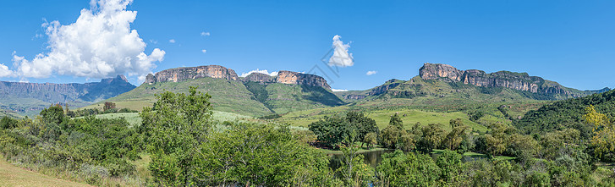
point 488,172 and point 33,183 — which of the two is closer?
point 33,183

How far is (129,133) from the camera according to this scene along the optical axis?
208 feet

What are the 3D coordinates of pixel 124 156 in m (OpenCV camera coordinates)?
(-27.84, 9.56, 44.88)

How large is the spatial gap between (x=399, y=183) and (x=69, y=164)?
106ft

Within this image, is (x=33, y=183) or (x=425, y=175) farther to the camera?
(x=425, y=175)

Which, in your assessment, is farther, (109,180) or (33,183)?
(109,180)

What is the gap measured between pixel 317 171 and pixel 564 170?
77.4 ft

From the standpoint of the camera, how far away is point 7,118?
245 ft

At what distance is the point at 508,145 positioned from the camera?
7315 cm

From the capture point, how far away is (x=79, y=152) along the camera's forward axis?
31533mm

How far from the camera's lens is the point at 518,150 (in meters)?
66.4

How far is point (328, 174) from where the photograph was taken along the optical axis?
28.4m

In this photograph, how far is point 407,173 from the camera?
29.0 m

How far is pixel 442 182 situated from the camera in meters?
33.5

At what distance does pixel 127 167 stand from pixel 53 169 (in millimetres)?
6826

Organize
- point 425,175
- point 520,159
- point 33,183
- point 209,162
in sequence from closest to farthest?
point 33,183 → point 209,162 → point 425,175 → point 520,159

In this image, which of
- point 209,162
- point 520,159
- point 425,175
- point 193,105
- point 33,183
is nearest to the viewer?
point 33,183

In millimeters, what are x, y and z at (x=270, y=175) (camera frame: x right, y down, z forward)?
(-2778, 6114, 22011)

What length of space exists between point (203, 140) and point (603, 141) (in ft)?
107

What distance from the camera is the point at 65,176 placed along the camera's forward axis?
22494 mm

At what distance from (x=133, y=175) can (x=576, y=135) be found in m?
101

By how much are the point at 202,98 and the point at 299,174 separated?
11041 mm

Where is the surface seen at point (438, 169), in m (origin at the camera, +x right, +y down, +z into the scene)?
(15.09, 8.80, 34.30)
